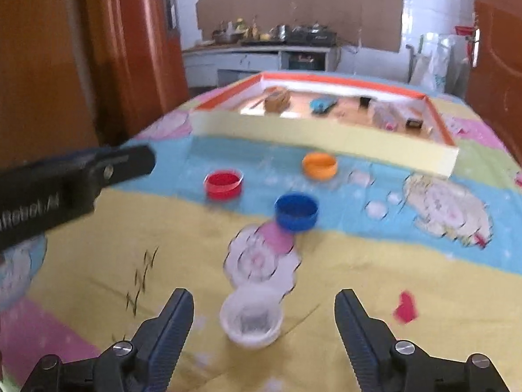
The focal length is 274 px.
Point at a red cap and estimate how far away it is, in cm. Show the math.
Pixel: (223, 184)
Endpoints: (203, 185), (242, 185)
Span in the image = 242 - 203 = 39 px
True span ≈ 3.1 cm
Depth = focal length · true span / span in the image = 274 · 3.1 / 39 = 21.8 cm
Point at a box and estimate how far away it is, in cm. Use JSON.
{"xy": [324, 141], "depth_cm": 26.1}
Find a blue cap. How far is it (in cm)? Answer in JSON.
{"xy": [296, 212], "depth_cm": 19.3}
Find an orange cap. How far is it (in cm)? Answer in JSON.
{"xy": [319, 165], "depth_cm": 23.7}
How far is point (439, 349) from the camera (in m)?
0.111
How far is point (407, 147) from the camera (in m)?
0.230
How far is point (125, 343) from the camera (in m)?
0.069
